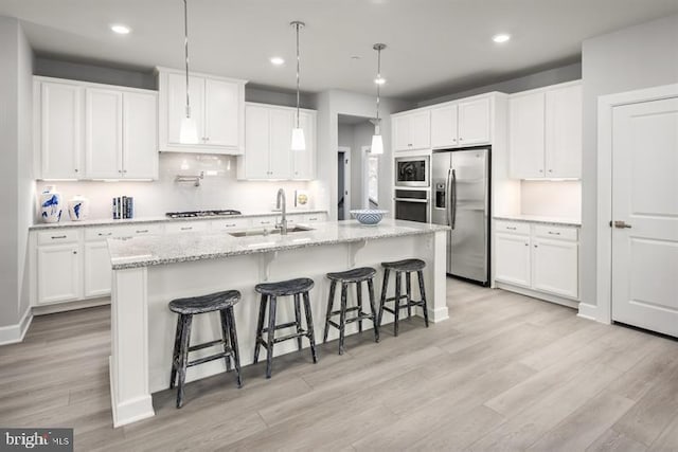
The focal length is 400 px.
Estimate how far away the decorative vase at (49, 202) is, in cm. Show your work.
Edges: (51, 185), (51, 223)
Physical size ~ 39.2 cm
Size in pixels = 223 - 185 = 38 px
Depth = focal length * physical size / size in pixels = 400 * 39.2 / 38 = 412.6 cm
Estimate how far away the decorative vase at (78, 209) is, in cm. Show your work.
Edges: (77, 195), (77, 221)
Physical size ~ 28.3 cm
Size in pixels = 221 - 195 = 26 px
Depth = focal length * physical size / size in pixels = 400 * 28.3 / 26 = 435.4 cm
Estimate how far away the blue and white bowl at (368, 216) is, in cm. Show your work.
Edges: (350, 212), (386, 212)
Physical size ~ 35.2 cm
Size in pixels = 386 - 350 = 36 px
Depth = focal length * physical size / size in pixels = 400 * 35.2 / 36 = 391.1 cm
